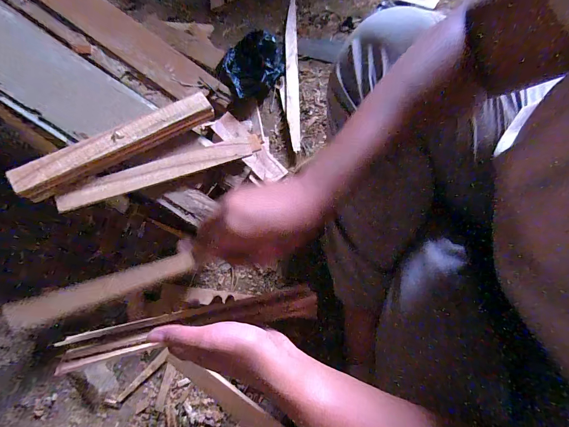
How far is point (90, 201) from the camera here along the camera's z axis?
0.40 metres

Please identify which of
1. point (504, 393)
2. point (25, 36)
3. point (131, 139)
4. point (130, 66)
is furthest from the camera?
point (130, 66)

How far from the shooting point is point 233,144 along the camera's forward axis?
462mm

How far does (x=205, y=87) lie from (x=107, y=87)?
18.7 cm

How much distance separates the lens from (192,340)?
271 mm

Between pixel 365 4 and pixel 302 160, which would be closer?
pixel 302 160

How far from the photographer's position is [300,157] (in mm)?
591

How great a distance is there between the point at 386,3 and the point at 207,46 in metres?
0.43

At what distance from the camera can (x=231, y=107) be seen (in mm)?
616

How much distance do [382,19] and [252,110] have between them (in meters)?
0.32

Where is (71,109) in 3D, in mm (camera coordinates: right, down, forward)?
(-328, -160, 440)

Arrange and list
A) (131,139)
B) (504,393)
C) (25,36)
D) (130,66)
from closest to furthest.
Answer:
(504,393) → (131,139) → (25,36) → (130,66)

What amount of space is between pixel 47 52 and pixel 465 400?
30.35 inches

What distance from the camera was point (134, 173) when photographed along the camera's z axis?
0.42 metres

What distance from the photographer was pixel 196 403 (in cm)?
47.1

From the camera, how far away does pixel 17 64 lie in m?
0.45

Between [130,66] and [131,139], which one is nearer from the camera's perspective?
[131,139]

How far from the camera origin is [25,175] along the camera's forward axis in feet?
1.23

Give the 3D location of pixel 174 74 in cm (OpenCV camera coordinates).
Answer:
(-22.7, -28.7, 59.1)

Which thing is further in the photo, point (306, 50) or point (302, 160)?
point (306, 50)

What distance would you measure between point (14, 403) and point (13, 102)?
19.24 inches

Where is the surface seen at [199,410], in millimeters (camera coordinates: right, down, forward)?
(-139, 321, 467)

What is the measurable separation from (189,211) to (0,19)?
439 millimetres
